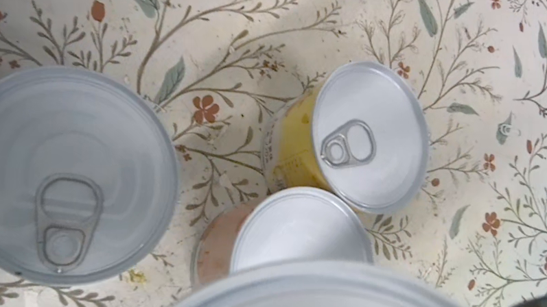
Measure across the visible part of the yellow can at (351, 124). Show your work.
Actual size ≈ 6.9 cm
Edges: (335, 193), (366, 61)
Size in the image = √((366 - 335)² + (193 - 61)²) = 136 px
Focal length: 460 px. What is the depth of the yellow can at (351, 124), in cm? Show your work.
Distance = focal length × actual size / size in the image = 460 × 6.9 / 136 = 23.3 cm
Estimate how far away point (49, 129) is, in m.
0.17
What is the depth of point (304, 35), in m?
0.30
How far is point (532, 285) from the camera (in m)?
0.39
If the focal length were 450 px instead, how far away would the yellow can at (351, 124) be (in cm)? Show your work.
Distance = focal length × actual size / size in the image = 450 × 6.9 / 136 = 22.8 cm
